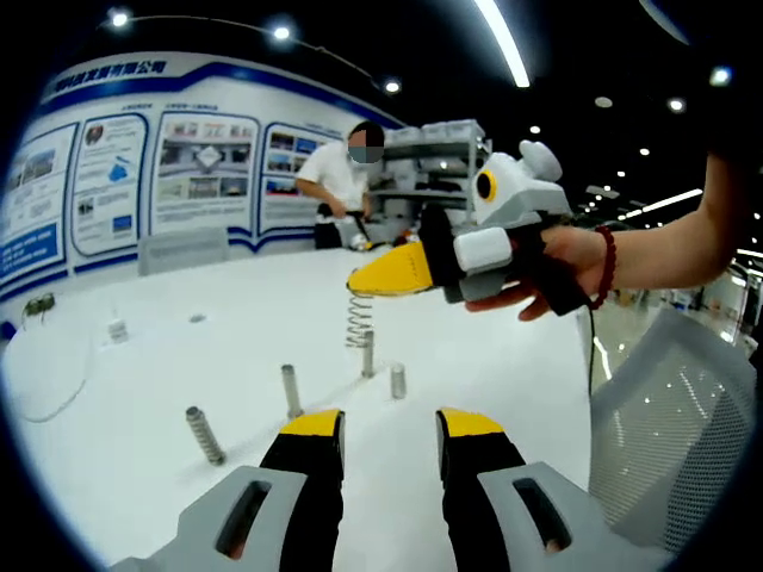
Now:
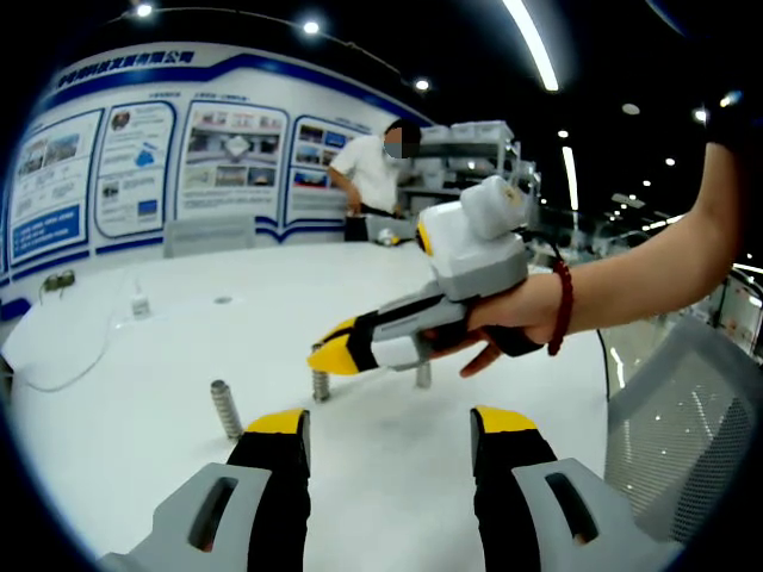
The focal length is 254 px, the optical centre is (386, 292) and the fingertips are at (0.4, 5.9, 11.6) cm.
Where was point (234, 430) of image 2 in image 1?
[214, 454]
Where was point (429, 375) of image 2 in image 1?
[403, 386]
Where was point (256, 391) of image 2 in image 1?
[233, 413]
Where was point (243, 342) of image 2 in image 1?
[218, 363]
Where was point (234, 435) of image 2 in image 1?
[214, 458]
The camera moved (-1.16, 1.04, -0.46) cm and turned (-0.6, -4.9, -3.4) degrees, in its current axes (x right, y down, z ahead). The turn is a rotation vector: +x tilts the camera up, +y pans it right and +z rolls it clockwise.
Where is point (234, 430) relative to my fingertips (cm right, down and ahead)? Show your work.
Match in image 1: (214, 454)
Lens distortion: too large to triangulate
Depth ≈ 15.0 cm
Right of the camera ≈ -11.9 cm
Down from the camera ≈ 10.9 cm
Offset = (right, down, depth) − fingertips = (-11.9, 10.9, 15.0) − (0.4, 5.9, 11.6) = (-12.3, 5.0, 3.4) cm
Between the fingers? no
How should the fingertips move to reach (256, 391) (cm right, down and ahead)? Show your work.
Match in image 1: (233, 413)
Lens distortion: too large to triangulate
Depth ≈ 21.6 cm
Right of the camera ≈ -13.0 cm
Down from the camera ≈ 9.9 cm
Offset = (right, down, depth) − fingertips = (-13.0, 9.9, 21.6) − (0.4, 5.9, 11.6) = (-13.4, 4.0, 10.0) cm
Between the fingers? no
